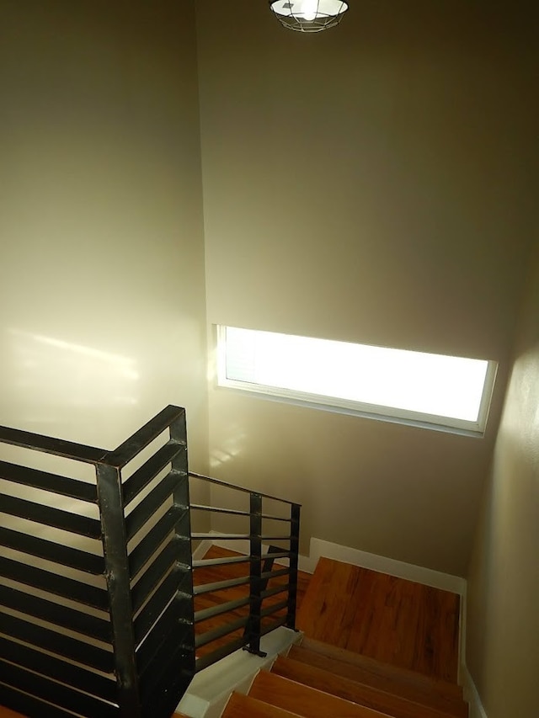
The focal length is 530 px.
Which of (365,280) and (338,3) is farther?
(365,280)

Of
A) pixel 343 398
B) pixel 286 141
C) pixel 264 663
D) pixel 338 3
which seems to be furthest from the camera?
pixel 343 398

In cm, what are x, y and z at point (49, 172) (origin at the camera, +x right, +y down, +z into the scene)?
(-87, -74, 208)

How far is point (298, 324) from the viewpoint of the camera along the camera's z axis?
11.1 ft

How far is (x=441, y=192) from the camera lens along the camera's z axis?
281 cm

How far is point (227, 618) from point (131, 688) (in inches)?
96.0

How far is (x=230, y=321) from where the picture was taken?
3553mm

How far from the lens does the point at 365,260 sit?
3086 millimetres

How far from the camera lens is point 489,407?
313 centimetres

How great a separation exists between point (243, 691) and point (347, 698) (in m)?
0.77

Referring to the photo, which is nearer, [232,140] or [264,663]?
[264,663]

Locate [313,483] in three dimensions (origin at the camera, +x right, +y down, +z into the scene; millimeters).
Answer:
(317, 892, 3771)

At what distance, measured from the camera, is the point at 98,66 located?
2.22m

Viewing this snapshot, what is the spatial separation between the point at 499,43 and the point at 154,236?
193cm

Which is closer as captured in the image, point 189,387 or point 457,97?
point 457,97

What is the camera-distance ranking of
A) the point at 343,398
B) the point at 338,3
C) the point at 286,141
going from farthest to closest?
the point at 343,398 > the point at 286,141 > the point at 338,3

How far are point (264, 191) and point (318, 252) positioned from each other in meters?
0.49

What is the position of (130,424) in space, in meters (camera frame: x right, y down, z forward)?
(-0.75, 0.36, 2.85)

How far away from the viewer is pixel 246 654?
95.3 inches

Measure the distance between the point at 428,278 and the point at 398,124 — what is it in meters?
0.84

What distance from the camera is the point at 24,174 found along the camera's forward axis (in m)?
1.96

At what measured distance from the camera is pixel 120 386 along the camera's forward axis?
271 cm

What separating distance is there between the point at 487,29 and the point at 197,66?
60.6 inches
